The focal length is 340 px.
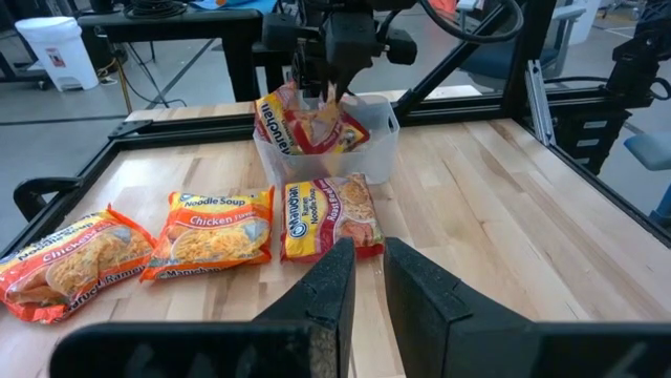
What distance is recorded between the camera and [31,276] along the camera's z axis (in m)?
0.321

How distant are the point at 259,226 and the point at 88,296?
0.180 metres

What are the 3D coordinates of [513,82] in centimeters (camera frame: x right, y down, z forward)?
(31.1, -19.5, 60.1)

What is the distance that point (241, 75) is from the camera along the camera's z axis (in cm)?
93.1

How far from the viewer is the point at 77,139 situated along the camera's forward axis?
8.030 feet

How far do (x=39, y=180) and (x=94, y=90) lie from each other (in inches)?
136.61

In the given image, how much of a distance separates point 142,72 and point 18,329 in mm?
3753

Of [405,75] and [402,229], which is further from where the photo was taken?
[405,75]

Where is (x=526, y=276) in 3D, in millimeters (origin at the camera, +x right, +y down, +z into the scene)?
(194, 87, 348)

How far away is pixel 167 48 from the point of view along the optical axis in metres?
3.940

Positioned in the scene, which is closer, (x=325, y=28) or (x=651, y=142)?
(x=325, y=28)

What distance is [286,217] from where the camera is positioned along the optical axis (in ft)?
1.300

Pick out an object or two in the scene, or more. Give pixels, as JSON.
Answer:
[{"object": "clear bin", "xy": [380, 147]}]

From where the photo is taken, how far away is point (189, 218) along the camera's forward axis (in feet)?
1.224

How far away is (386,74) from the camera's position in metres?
3.093

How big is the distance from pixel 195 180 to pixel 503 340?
526 mm

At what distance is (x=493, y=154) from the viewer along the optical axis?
0.535m
